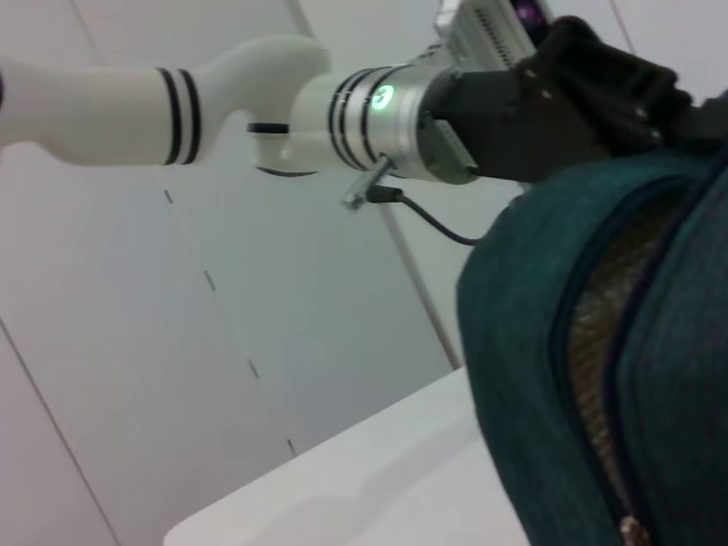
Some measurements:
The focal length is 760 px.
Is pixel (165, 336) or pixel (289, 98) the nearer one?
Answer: pixel (289, 98)
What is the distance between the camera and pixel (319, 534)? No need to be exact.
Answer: approx. 0.5 m
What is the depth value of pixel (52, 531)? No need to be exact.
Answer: approx. 1.2 m
